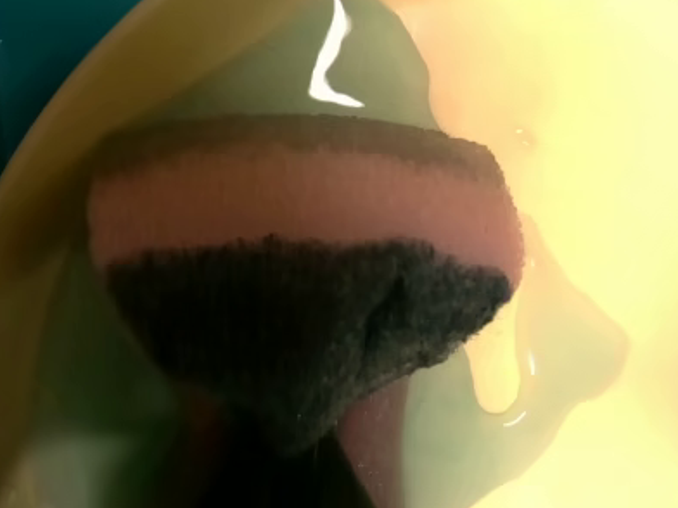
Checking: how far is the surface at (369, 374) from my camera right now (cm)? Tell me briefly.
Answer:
Along the camera's viewing axis, the surface at (369, 374) is 8cm out.
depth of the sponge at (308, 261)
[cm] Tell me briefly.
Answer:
The sponge at (308, 261) lies at roughly 7cm from the camera.
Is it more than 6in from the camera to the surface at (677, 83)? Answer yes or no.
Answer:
No.
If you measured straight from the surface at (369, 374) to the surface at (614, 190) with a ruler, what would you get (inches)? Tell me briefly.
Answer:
The distance from the surface at (369, 374) to the surface at (614, 190) is 2in.
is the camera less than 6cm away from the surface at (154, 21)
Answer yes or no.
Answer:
No.
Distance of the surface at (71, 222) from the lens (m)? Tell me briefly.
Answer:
The depth of the surface at (71, 222) is 0.08m.
